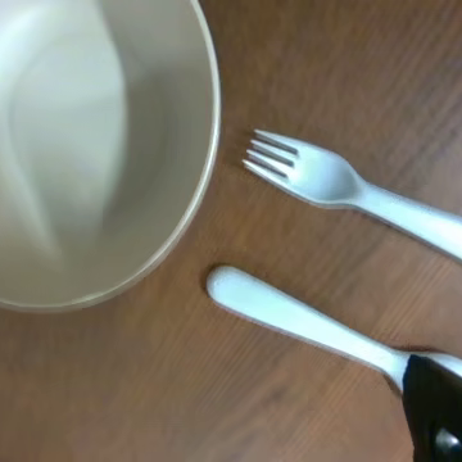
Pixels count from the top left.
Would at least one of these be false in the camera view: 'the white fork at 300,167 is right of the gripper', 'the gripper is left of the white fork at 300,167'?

no

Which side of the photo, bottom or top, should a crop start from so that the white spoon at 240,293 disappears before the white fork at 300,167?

bottom

